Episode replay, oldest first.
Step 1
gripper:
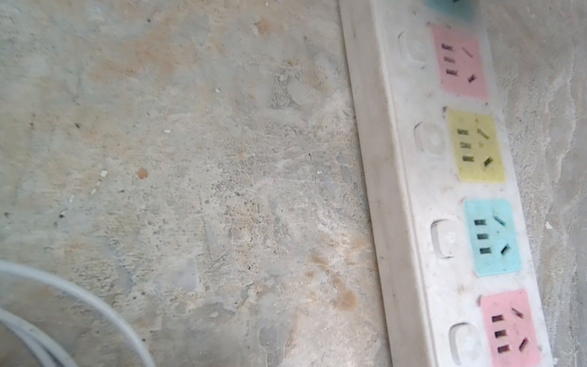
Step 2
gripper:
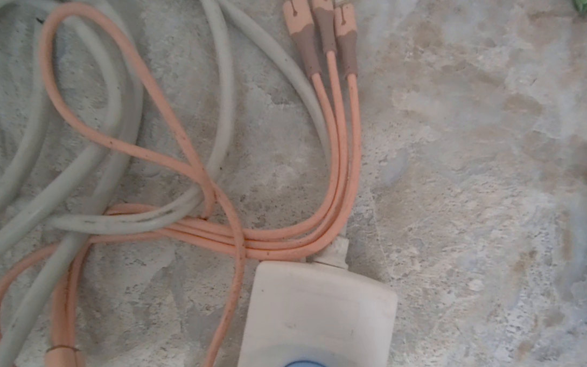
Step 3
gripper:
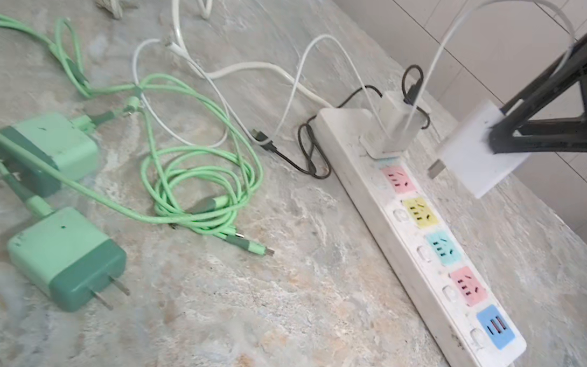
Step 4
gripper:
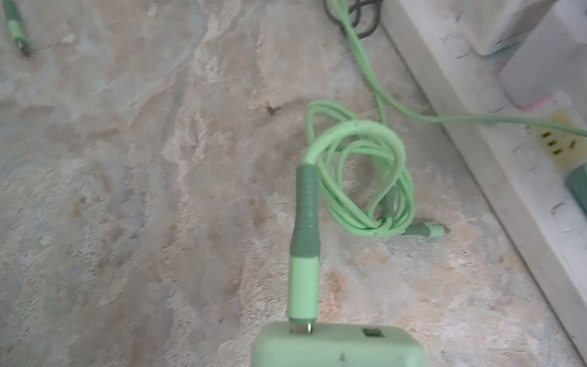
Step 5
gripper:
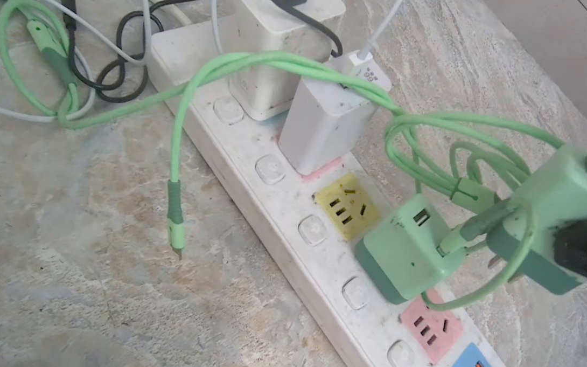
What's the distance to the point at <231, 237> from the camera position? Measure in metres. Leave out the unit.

0.226

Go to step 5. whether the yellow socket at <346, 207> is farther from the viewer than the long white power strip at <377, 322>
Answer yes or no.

Yes.

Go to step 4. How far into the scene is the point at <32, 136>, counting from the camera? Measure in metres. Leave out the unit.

0.230

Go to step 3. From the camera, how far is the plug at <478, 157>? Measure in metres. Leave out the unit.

0.271

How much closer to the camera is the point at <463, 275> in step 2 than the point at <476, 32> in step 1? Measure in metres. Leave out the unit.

0.061

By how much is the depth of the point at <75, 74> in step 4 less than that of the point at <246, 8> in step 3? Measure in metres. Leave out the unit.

0.306

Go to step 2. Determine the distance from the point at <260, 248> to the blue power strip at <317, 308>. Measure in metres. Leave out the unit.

0.033

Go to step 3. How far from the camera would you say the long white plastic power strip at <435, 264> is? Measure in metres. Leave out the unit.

0.329

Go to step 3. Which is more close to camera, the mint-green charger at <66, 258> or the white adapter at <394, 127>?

mint-green charger

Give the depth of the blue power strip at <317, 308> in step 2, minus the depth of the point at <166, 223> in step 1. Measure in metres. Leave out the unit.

-0.022

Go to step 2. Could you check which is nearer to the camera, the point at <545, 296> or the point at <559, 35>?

point at <545, 296>

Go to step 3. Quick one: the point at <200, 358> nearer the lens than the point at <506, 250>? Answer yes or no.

Yes.

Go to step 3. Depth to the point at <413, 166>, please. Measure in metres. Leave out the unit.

0.480

